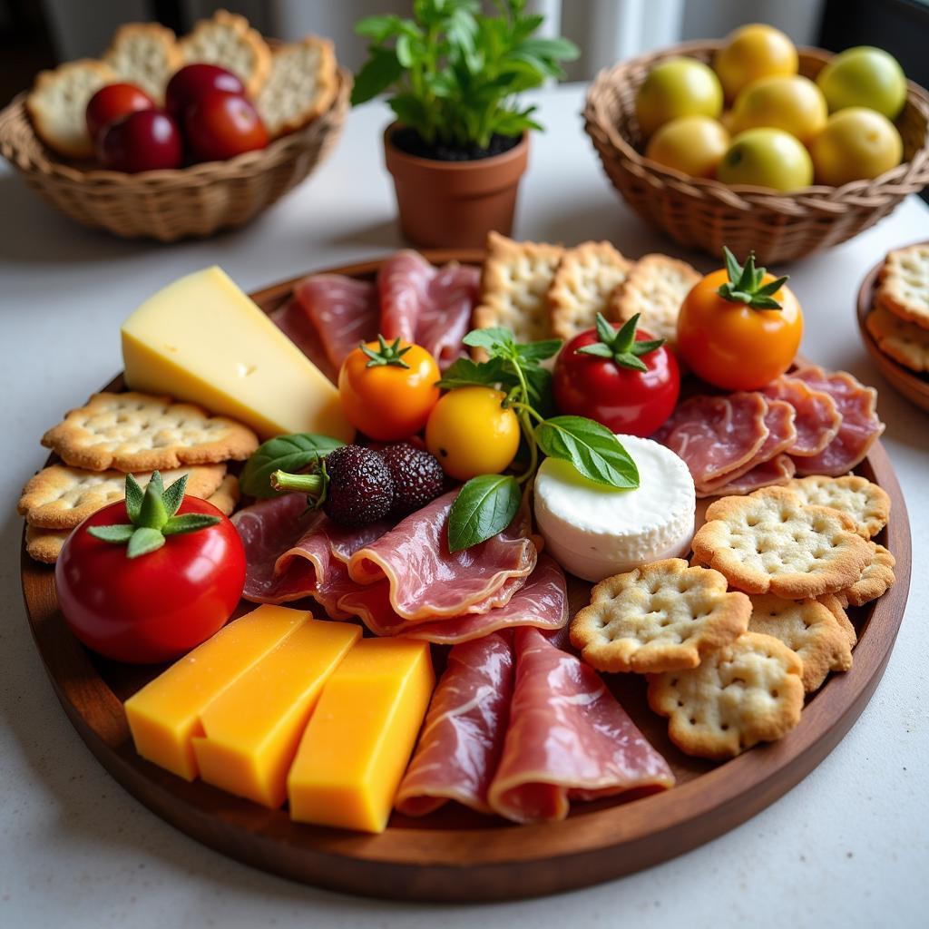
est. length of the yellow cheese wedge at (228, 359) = 12.2 centimetres.
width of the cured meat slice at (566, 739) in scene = 6.9 centimetres.
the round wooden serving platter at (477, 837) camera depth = 50.7 centimetres.
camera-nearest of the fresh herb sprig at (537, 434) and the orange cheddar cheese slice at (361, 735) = The orange cheddar cheese slice.
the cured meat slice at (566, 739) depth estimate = 51.7 centimetres.
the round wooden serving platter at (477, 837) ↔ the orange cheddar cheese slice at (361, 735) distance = 5.6 centimetres.
